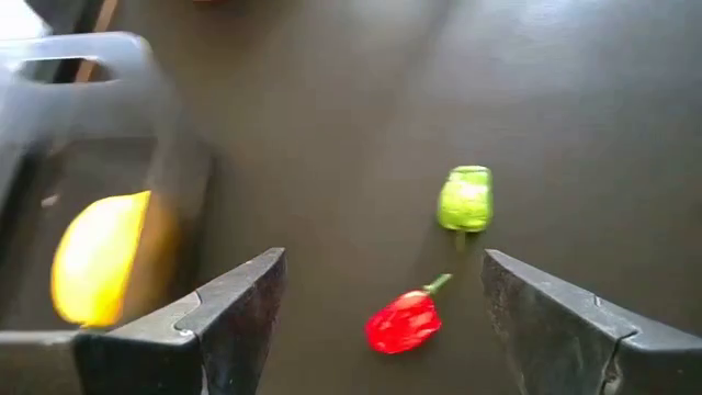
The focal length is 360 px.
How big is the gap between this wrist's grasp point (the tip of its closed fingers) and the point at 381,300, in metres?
0.090

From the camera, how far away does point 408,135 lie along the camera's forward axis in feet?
0.739

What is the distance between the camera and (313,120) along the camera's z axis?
237 millimetres

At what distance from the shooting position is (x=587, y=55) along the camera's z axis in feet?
0.757

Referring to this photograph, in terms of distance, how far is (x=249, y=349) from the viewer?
7.8 centimetres

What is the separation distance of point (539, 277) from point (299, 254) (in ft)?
0.477

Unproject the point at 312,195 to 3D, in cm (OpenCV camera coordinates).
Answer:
(-2.6, -0.3, 21.8)

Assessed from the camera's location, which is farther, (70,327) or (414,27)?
(414,27)

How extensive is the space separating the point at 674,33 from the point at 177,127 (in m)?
0.313

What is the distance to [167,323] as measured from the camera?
0.200 ft

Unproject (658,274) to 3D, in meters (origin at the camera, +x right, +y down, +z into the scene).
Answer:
(0.157, 0.038, 0.181)

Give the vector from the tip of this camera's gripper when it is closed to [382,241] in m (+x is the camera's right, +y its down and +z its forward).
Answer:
(0.006, 0.004, 0.094)

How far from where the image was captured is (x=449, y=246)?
0.198 meters

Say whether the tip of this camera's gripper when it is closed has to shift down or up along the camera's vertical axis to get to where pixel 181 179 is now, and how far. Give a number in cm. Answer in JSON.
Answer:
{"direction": "up", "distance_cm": 3.1}

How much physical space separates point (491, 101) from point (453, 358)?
0.156m

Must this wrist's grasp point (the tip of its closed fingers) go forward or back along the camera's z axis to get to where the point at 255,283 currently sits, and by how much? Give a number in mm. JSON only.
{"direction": "back", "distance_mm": 30}

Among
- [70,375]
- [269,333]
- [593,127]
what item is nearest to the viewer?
[70,375]

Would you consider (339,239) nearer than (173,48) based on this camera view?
Yes

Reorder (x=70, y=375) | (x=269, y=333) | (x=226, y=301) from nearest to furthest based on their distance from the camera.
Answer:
(x=70, y=375)
(x=226, y=301)
(x=269, y=333)

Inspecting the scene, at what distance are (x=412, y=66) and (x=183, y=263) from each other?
191 mm

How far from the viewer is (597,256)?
18.8cm

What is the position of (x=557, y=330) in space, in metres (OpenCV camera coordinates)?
(0.041, 0.026, 0.071)

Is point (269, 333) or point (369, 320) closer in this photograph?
point (269, 333)

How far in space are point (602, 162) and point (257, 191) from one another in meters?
0.207

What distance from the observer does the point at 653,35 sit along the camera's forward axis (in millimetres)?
230

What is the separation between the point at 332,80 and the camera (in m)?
0.247

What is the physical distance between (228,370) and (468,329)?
0.475 ft
